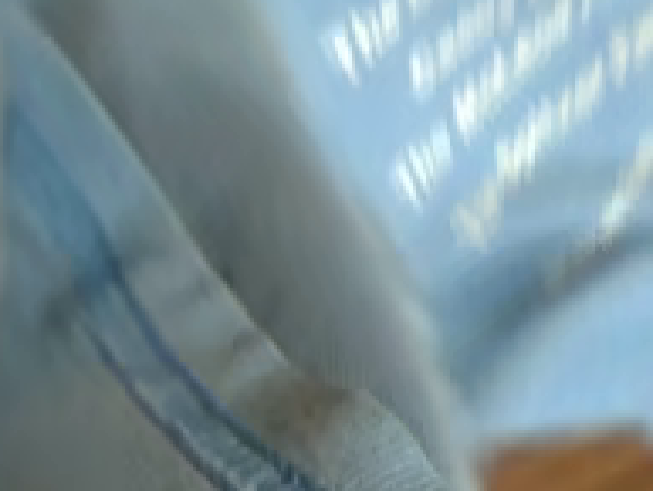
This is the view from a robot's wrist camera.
what is distance of the spot at pixel (647, 259) to the camera
Roughly is fine.
Answer:
30 cm
What distance separates the spot at pixel (600, 123) from the camera? Roughly is fine.
Answer:
30 cm
What's the depth to the spot at pixel (441, 52)? Roughly is fine.
Answer:
28 cm
Work out how far the spot at pixel (617, 1) is from the camera's viewpoint. Roughly is fine.
Answer:
30 cm
Would you say the spot at pixel (45, 174) or the spot at pixel (637, 303) is farther from the camera?
Answer:
The spot at pixel (637, 303)
Compute the depth of the spot at pixel (526, 35) in camera coordinates. Roughly is fine.
Answer:
29 cm
Distance between the spot at pixel (441, 52) and the spot at pixel (647, 259) please
Roughly is fine.
Answer:
8 cm
Can you measure the spot at pixel (45, 174) to the spot at pixel (617, 1)? Roughly is fine.
Answer:
17 cm
